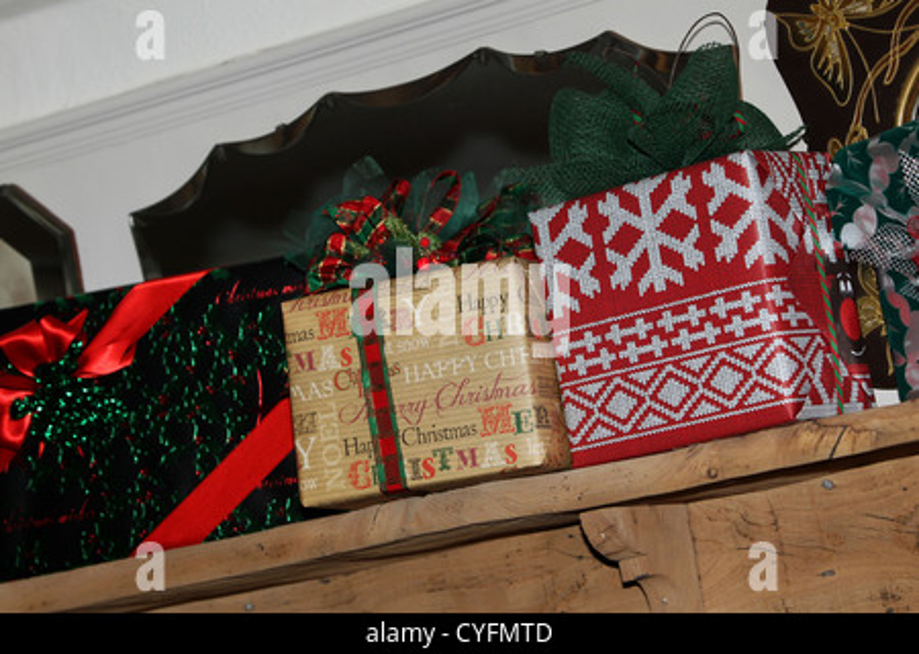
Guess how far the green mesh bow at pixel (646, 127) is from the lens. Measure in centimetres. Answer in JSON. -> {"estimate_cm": 153}
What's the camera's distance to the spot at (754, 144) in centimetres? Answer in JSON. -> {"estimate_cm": 152}
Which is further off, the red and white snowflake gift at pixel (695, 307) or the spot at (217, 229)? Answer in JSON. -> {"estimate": "spot at (217, 229)"}
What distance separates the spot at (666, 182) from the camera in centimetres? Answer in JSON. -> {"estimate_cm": 151}
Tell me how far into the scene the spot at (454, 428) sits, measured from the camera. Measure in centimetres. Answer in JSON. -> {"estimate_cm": 155}
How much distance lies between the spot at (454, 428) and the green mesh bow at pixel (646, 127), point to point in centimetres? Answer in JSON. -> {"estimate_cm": 28}
